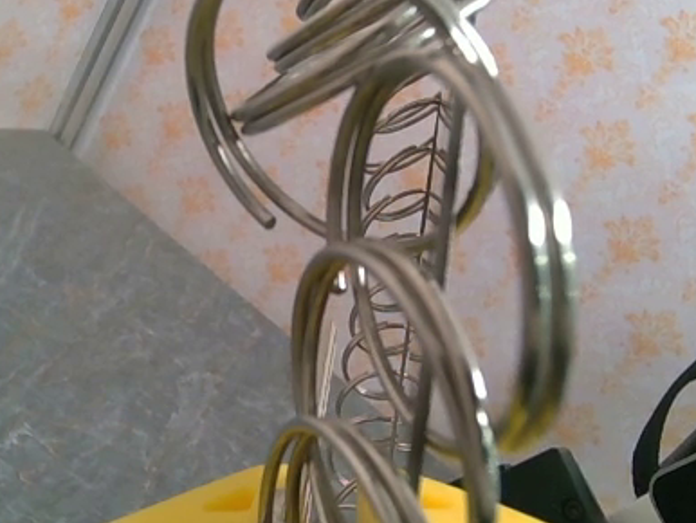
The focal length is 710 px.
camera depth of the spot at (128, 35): 85.2 centimeters
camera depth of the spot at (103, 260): 68.8 centimeters
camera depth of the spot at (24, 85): 80.9 centimeters
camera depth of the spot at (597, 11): 68.1 centimeters
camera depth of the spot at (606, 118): 69.4 centimeters
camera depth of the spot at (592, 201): 71.0 centimeters
